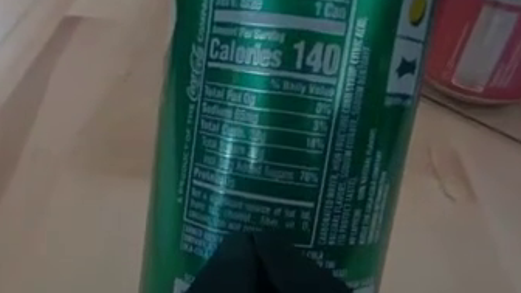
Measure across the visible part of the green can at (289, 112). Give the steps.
Physical size ≈ 5.7 cm
Endpoints: (161, 99), (411, 126)
Apparent size = √((411 − 161)² + (126 − 99)²) = 251 px
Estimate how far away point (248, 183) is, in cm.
10.6
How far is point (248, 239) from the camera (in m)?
0.099
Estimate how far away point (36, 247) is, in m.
0.191
